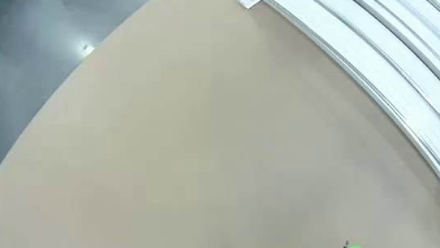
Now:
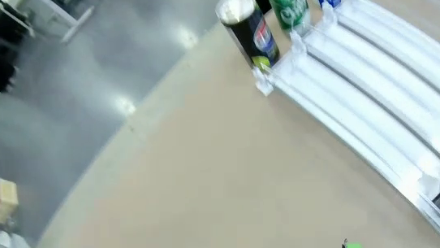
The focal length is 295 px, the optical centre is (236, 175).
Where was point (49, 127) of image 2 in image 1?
[4, 68]
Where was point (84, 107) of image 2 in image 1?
[42, 47]
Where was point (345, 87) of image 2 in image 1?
[358, 10]
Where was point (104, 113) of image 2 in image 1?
[61, 54]
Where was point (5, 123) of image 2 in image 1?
out of view
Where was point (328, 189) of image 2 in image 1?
[327, 142]
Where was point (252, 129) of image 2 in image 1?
[222, 49]
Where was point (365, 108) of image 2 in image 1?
[385, 40]
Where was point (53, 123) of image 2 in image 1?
[9, 64]
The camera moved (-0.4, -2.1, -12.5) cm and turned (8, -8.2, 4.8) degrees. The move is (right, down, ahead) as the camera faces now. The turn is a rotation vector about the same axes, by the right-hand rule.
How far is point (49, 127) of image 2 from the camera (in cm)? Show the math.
Same point in image 1: (4, 68)
Lens distortion: too large to triangulate
Depth: about 206.8 cm
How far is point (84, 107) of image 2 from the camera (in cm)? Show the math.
Same point in image 1: (42, 47)
Lens distortion: too large to triangulate
Depth: about 192.1 cm
